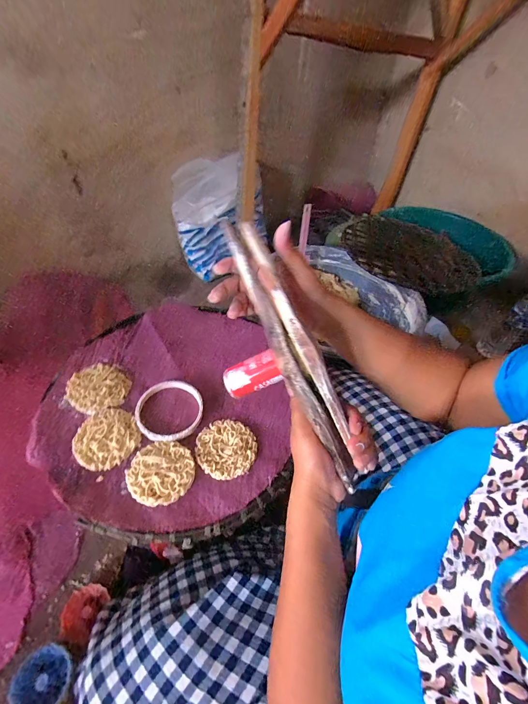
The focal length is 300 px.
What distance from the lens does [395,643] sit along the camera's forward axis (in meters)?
0.188

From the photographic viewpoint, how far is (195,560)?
40.9cm

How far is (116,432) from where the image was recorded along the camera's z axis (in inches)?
14.80

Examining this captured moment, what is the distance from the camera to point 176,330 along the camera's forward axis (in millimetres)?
507

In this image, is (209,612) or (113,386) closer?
(209,612)

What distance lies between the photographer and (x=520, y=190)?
3.128 feet

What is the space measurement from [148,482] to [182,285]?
77.4 cm

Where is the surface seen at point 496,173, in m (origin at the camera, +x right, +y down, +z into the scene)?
(0.707, -0.544, 0.925)

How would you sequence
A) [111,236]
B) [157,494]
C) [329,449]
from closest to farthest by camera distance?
[329,449], [157,494], [111,236]

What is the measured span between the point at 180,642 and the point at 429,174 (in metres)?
1.368

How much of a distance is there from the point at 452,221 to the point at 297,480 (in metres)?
1.089

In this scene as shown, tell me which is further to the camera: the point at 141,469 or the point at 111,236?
the point at 111,236

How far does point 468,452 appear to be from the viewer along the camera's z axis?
243 millimetres

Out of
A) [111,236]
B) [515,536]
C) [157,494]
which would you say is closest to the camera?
[515,536]

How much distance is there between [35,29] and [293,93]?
1.982 ft

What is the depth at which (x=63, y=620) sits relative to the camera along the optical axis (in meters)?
0.432

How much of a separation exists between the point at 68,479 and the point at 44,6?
838 mm

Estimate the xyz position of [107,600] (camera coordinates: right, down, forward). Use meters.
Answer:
(-0.227, 0.359, 0.439)

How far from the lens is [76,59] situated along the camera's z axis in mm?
630

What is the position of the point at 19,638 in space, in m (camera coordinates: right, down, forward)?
(-0.339, 0.398, 0.421)

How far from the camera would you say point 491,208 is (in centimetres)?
103.7

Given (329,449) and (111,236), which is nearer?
(329,449)

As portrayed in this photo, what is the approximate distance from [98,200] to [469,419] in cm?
93.6
